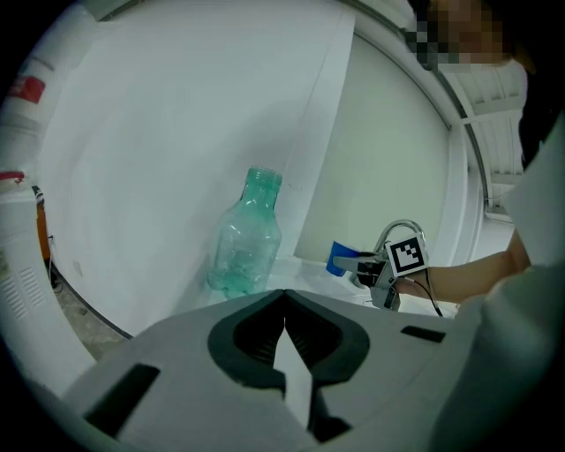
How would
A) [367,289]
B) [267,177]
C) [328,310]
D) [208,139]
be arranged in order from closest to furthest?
[328,310]
[267,177]
[208,139]
[367,289]

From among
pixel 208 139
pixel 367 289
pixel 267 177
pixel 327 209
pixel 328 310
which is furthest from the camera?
pixel 327 209

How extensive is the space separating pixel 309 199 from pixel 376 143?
56.9cm

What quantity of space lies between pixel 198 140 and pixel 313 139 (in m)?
0.320

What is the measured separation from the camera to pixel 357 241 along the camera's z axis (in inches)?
23.41

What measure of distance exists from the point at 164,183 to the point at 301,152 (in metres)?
0.394

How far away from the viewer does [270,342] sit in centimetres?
8.2

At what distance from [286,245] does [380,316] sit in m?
0.325

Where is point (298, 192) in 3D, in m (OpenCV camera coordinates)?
(0.043, -0.089, 0.358)

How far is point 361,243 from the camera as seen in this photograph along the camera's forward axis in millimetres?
603

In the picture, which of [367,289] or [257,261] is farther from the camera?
[367,289]

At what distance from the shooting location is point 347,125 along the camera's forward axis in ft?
1.632

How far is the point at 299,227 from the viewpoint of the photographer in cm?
37.6

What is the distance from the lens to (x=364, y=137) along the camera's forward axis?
524 mm

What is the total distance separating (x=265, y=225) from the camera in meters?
0.221

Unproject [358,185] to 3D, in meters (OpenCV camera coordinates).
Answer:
(0.348, -0.182, 0.552)

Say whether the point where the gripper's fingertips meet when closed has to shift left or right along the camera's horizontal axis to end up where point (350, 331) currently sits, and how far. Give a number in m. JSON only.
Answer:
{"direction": "right", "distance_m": 0.024}

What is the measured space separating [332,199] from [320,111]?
1.074 ft

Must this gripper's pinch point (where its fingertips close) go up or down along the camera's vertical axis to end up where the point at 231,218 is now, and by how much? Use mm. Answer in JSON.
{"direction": "up", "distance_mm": 64}

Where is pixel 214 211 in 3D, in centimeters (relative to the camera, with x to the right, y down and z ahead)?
(-18.4, -3.7, 33.0)

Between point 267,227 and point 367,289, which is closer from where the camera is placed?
point 267,227

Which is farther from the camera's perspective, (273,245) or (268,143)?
(268,143)

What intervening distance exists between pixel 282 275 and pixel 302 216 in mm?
174

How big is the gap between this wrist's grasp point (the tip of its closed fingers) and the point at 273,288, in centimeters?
21.0

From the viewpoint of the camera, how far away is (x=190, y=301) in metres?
0.174

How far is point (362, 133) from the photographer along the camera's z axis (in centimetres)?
51.9

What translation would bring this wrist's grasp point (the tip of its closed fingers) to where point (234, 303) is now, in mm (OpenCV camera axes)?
(-41, -1, -31)
